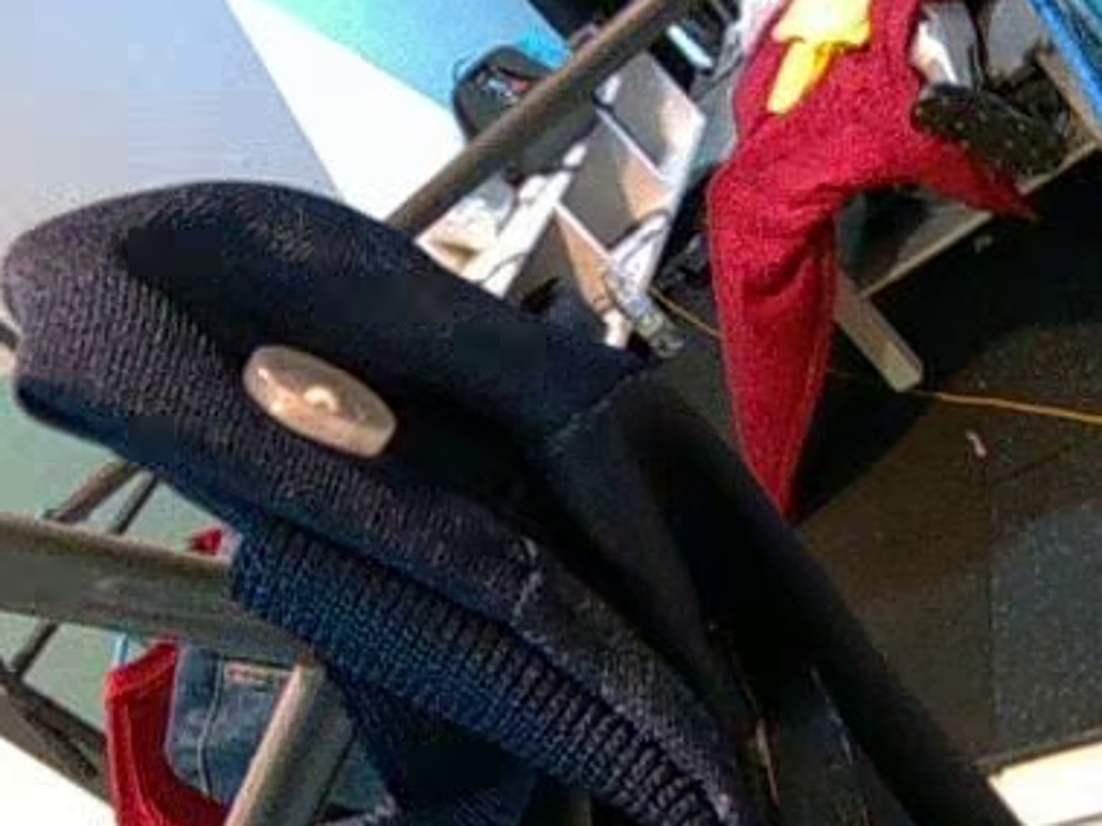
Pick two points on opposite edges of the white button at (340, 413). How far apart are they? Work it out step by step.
Real size ≈ 1.1 cm
Edge pixels: (249, 367), (392, 439)
Size in the image = sqrt((392 - 249)^2 + (439 - 367)^2) = 160 px
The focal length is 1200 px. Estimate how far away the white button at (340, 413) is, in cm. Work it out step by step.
Distance from the camera = focal length * real size / size in the image = 1200 * 1.1 / 160 = 8.2 cm
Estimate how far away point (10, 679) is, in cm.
89.5
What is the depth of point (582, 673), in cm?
7.3
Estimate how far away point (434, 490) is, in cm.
7.8
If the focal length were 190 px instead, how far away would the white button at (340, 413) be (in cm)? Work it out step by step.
Distance from the camera = focal length * real size / size in the image = 190 * 1.1 / 160 = 1.3 cm
